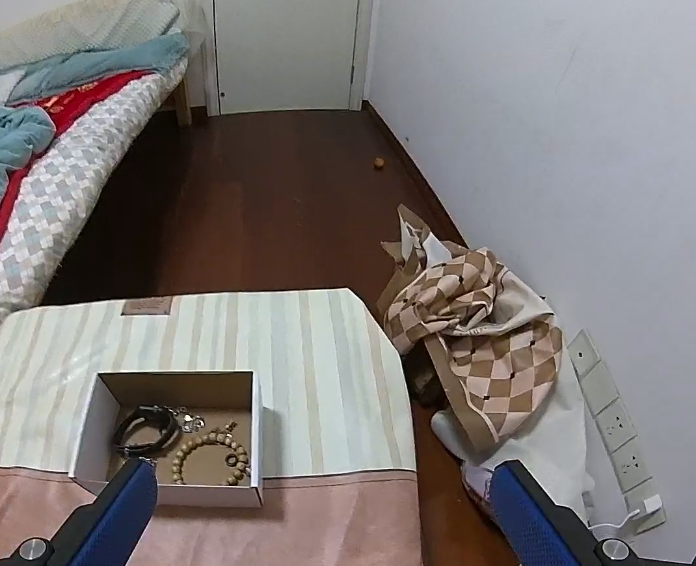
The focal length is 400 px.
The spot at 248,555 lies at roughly 30.0 cm from the camera.
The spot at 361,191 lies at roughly 163.7 cm from the camera.
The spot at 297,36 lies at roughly 196.7 cm from the camera.
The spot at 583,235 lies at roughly 74.8 cm from the camera.
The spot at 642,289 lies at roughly 58.8 cm from the camera.
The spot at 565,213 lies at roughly 80.2 cm from the camera.
